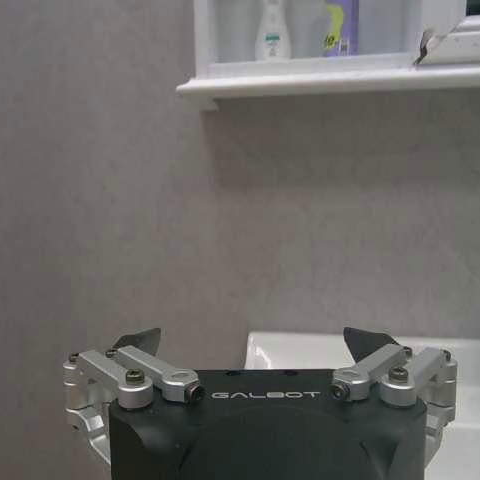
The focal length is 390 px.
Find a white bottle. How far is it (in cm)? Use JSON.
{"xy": [274, 42], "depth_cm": 51.2}
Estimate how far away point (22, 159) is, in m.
0.664
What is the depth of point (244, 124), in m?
0.599
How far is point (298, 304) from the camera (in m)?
0.642
